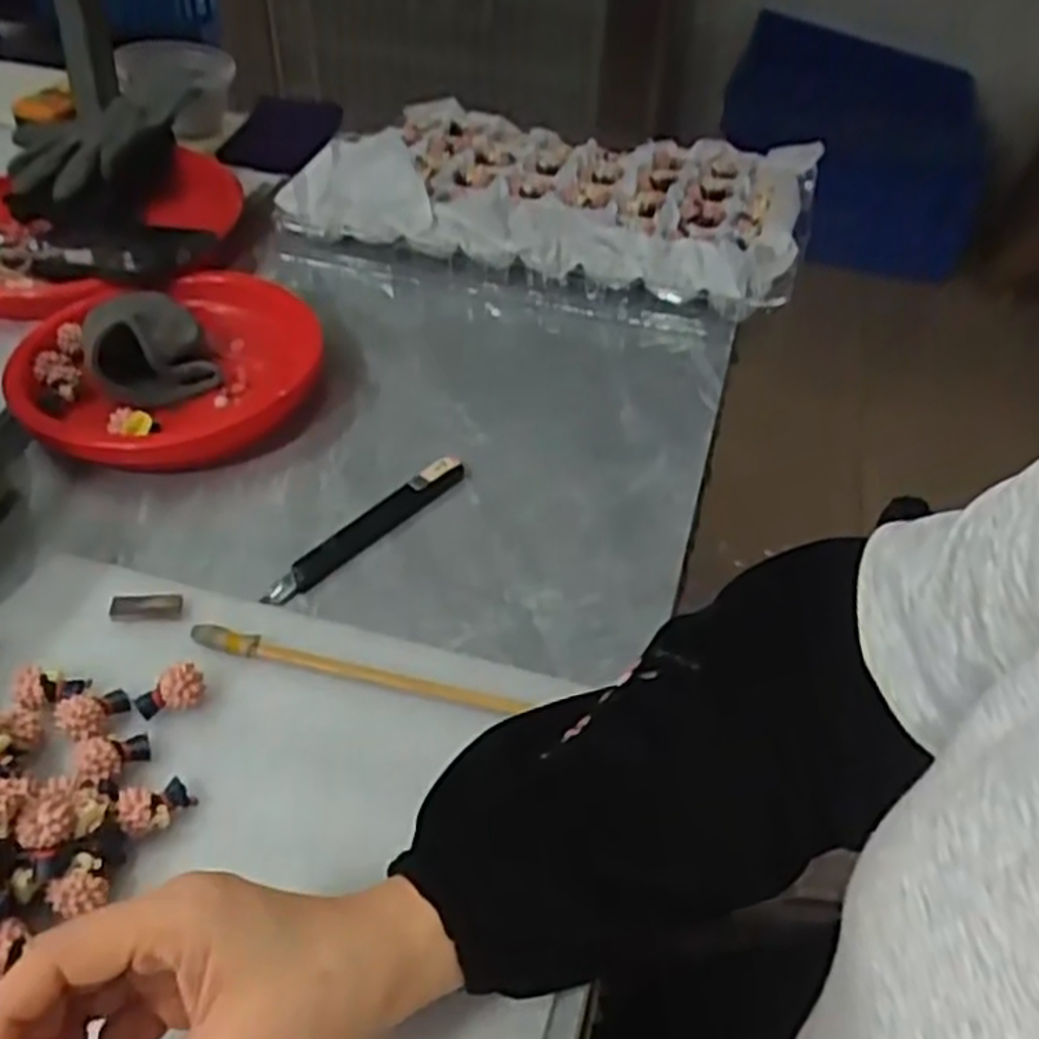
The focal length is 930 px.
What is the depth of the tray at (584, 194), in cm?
76.3
